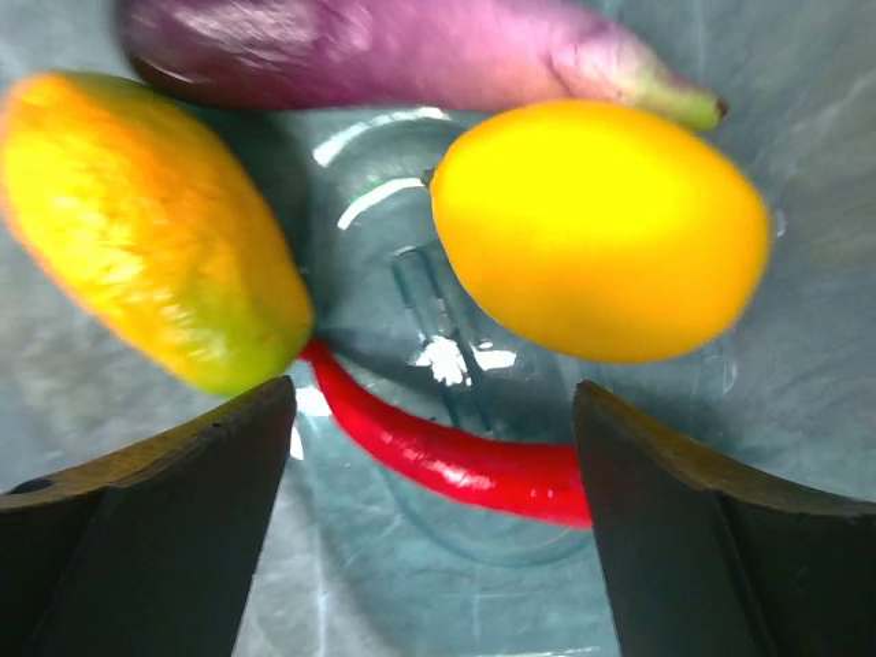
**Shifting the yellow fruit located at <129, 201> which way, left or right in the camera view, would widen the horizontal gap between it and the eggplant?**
left

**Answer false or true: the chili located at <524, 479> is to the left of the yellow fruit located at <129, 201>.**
false

